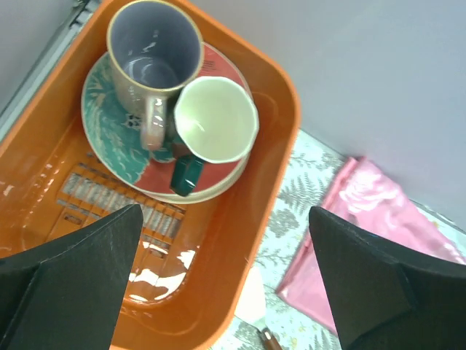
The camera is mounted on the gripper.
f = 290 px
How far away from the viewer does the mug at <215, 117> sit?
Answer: 28.8 cm
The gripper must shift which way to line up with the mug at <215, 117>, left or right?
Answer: Left
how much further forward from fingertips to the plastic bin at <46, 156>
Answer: 15.9 cm
